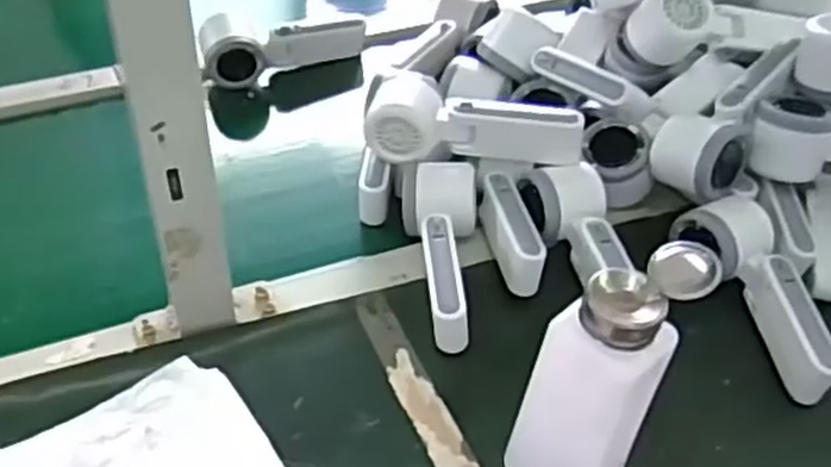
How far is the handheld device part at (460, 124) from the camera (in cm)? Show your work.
Edges: (364, 117), (583, 117)
True size ≈ 17.4 cm
Size in the image = 583 - 364 = 219 px
Focal length ≈ 860 px
Depth = focal length * true size / size in the image = 860 * 17.4 / 219 = 68.3 cm
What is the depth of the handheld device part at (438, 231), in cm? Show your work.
Edges: (444, 161), (444, 353)
True size ≈ 14.4 cm
Size in the image = 353 - 161 = 192 px
Depth = focal length * true size / size in the image = 860 * 14.4 / 192 = 64.5 cm
